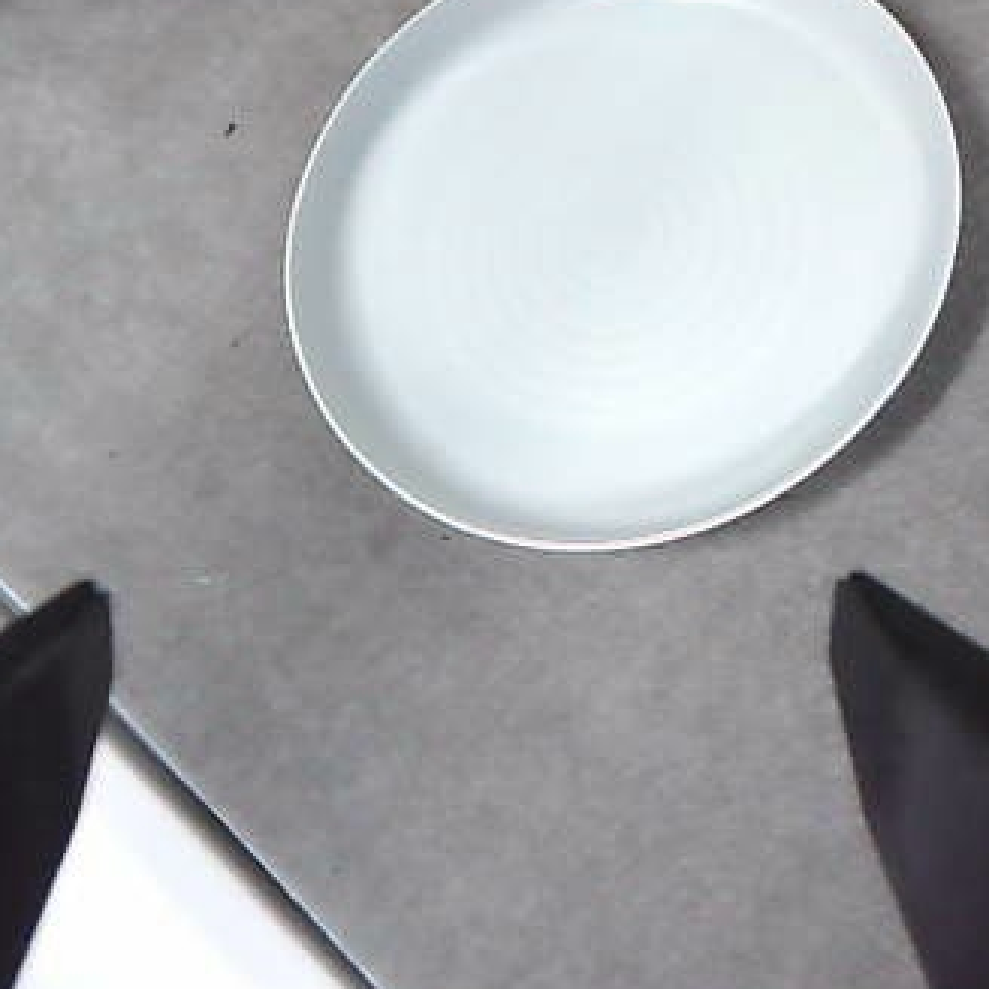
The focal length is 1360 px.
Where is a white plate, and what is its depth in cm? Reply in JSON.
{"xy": [631, 206], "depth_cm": 38.2}
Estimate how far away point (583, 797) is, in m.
0.329
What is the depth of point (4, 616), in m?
0.407
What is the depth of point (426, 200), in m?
0.405
